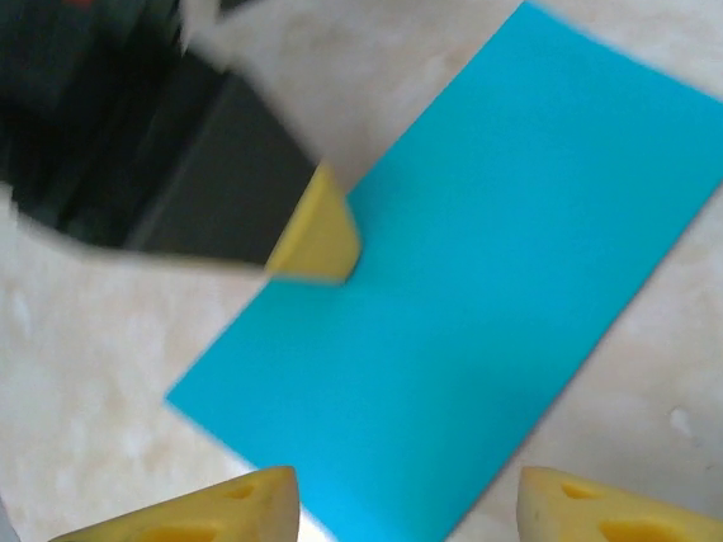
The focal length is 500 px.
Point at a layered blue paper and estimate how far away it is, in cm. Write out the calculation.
Location: (528, 203)
Opposite edges: (365, 178), (580, 363)
Span in the image = √((580 - 365)² + (363 - 178)²) = 284 px
Physical span ≈ 9.9 cm
Depth = focal length · physical span / span in the image = 500 · 9.9 / 284 = 17.4 cm
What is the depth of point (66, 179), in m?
0.119
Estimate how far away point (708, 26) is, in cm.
19.0
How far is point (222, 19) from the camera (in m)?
0.279
